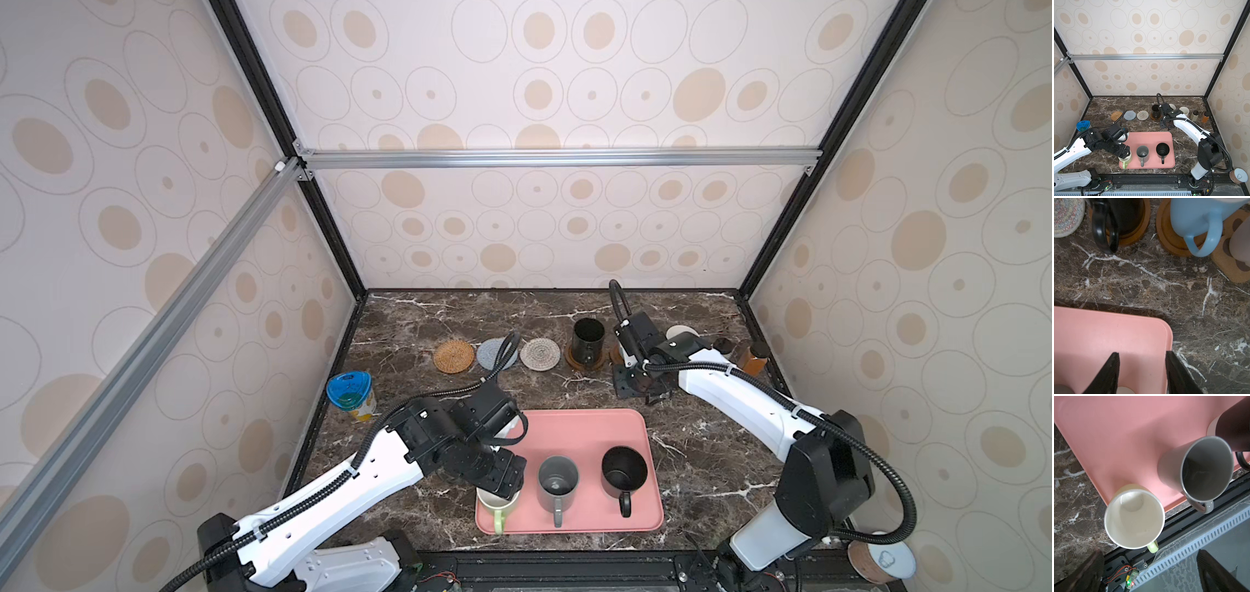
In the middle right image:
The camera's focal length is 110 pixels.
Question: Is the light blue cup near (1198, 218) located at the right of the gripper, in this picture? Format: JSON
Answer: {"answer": true}

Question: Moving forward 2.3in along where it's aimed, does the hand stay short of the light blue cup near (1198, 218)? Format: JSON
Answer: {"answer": true}

